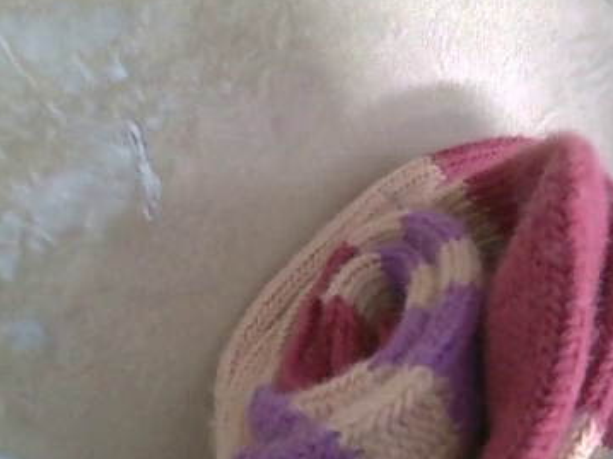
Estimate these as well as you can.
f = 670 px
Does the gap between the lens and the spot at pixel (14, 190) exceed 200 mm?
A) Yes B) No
B) No
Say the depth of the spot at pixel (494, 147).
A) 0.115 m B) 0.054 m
A) 0.115 m
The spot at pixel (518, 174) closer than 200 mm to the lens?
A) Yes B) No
A) Yes
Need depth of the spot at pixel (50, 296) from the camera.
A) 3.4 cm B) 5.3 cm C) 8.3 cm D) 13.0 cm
C) 8.3 cm
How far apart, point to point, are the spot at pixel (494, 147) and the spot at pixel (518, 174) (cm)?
1.4 cm
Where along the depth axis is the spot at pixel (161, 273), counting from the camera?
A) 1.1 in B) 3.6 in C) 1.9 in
B) 3.6 in
